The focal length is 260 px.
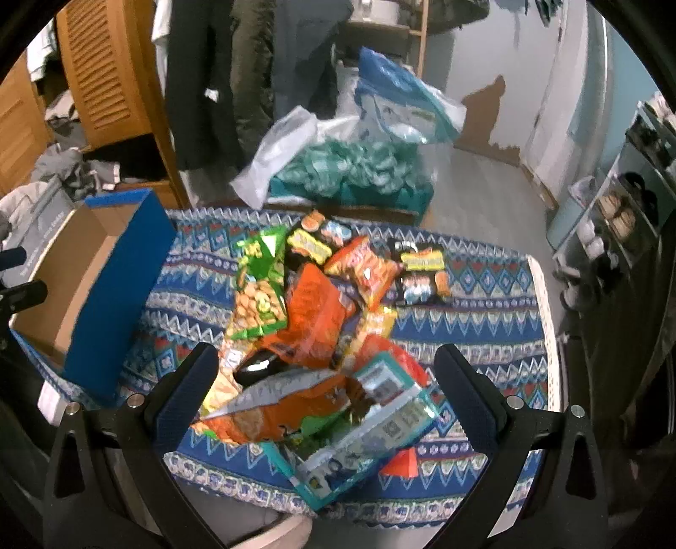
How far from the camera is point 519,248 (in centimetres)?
90.1

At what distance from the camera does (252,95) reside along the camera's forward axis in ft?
1.414

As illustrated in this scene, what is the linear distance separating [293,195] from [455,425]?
1.616ft

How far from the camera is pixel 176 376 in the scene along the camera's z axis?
0.246ft

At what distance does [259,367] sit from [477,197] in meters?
1.254

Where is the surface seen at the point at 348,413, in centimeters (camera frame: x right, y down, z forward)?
(1.9, 12.5, 20.9)

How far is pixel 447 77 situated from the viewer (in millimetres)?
741

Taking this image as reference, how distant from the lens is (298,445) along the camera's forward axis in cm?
19.5

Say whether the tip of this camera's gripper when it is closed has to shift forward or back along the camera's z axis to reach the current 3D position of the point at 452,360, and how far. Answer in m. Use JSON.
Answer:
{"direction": "back", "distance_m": 0.040}

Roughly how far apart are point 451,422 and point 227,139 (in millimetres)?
708

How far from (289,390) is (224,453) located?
140 mm

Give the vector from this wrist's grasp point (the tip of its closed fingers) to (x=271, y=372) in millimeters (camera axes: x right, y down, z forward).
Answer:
(-52, 55, 95)

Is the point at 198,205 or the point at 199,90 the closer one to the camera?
the point at 199,90

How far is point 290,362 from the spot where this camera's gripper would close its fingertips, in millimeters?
119

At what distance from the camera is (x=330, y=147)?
0.483m

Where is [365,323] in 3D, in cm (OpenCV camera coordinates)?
(4.6, 6.0, 30.8)

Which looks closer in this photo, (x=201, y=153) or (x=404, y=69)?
(x=404, y=69)

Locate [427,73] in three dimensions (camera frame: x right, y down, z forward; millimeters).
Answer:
(394, -782, 744)

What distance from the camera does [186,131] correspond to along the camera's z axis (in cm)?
51.1

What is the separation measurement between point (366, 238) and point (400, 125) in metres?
0.226

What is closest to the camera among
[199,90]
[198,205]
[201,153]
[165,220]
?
[165,220]

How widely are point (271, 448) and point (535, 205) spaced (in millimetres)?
1624

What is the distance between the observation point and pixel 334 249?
1.188 ft

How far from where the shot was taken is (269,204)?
54.0 centimetres

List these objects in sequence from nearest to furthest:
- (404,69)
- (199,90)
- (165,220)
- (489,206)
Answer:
(404,69) → (165,220) → (199,90) → (489,206)

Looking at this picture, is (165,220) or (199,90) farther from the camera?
(199,90)

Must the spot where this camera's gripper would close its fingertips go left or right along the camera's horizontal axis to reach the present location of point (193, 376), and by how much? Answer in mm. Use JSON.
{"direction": "left", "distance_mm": 50}
